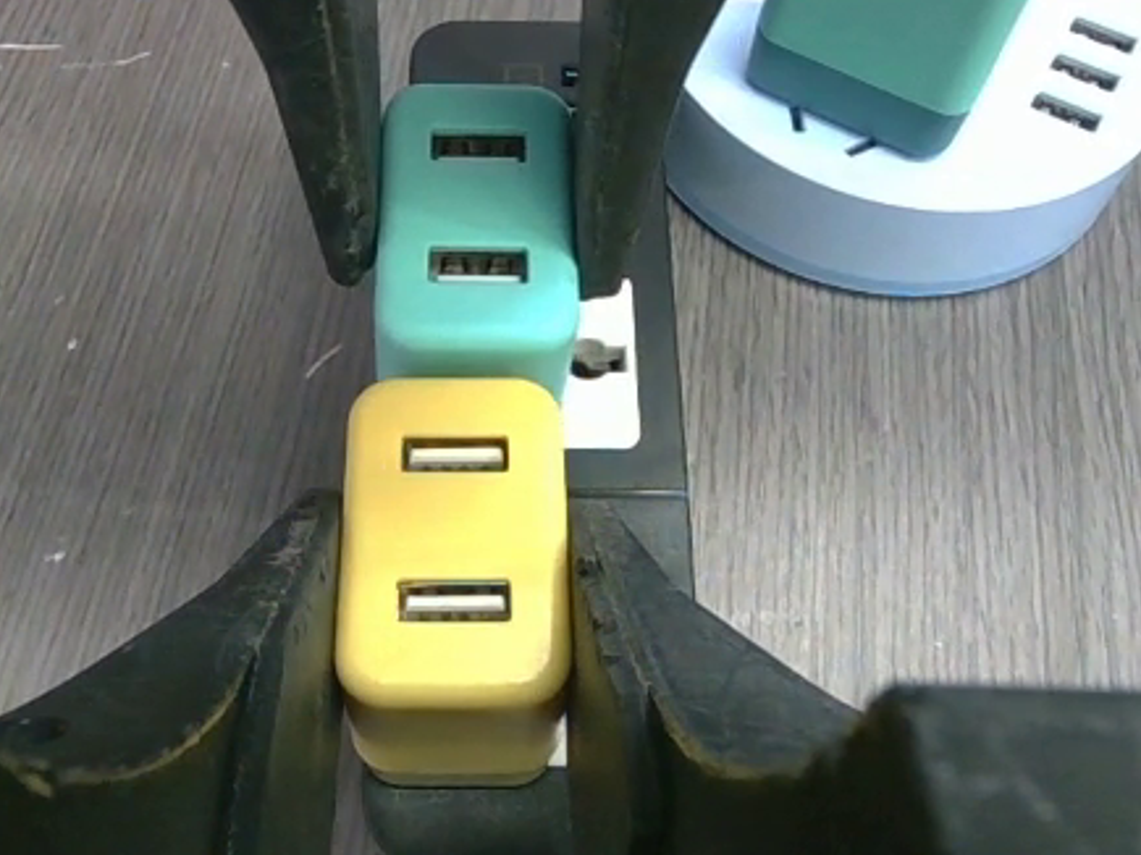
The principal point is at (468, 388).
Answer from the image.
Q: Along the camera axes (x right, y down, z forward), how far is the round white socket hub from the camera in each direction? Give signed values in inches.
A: 3.8, -1.5, 8.2
